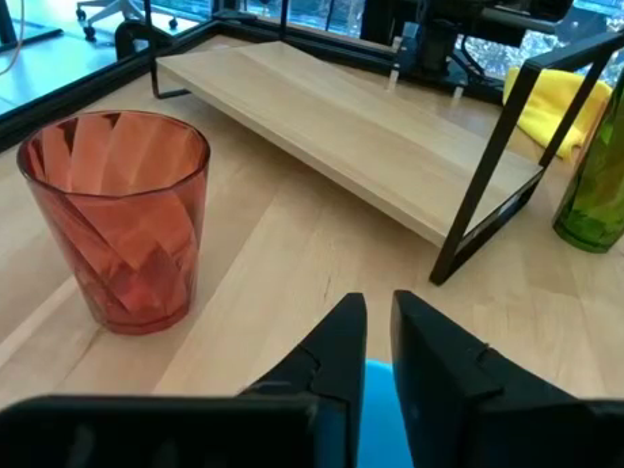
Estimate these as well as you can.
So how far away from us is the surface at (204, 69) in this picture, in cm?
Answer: 51 cm
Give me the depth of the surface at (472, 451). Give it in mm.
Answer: 58 mm
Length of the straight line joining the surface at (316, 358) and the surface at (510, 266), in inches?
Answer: 14 in
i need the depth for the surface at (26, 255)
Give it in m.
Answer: 0.32 m
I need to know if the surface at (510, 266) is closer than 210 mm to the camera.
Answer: no
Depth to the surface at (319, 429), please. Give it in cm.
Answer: 3 cm
